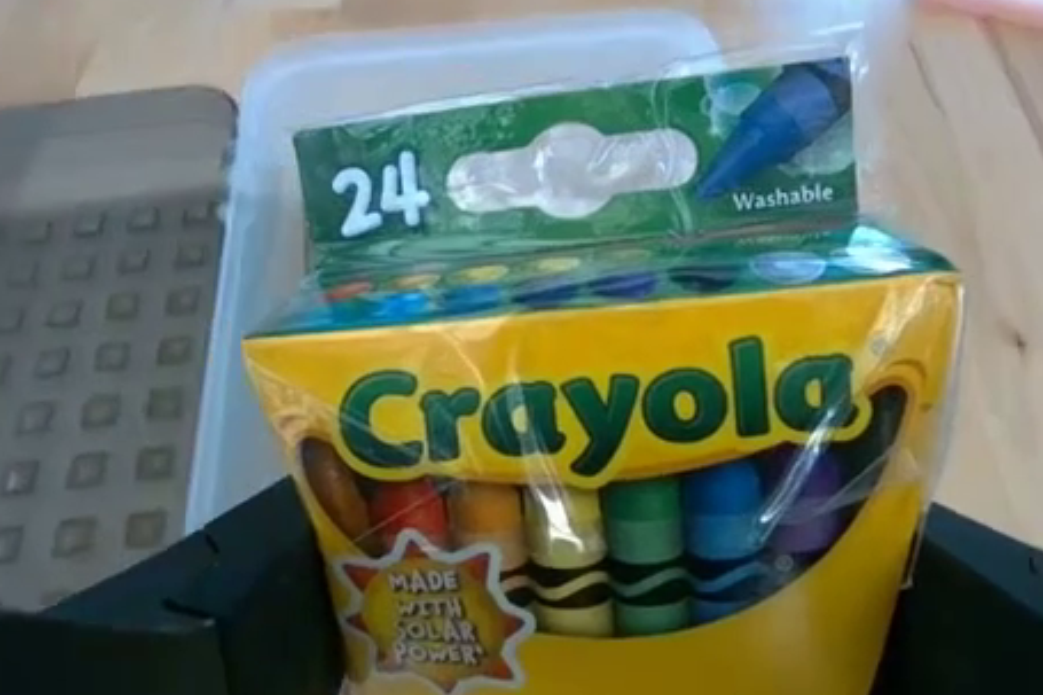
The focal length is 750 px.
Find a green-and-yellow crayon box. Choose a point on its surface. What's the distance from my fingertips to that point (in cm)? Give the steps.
Where the fingertips would meet: pixel (590, 477), depth ≈ 11.0 cm
Green-and-yellow crayon box: pixel (604, 416), depth ≈ 6.9 cm
Forward = object depth − fingertip depth = 6.9 − 11.0 = -4.1 cm
Right of the fingertips ≈ -0.2 cm
Down from the fingertips ≈ -1.3 cm
Total distance = √(forward² + right² + down²) = √((-4.1)² + (-0.2)² + (-1.3)²) = 4.3 cm
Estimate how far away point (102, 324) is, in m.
0.20
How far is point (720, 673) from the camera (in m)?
0.07
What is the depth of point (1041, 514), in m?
0.17
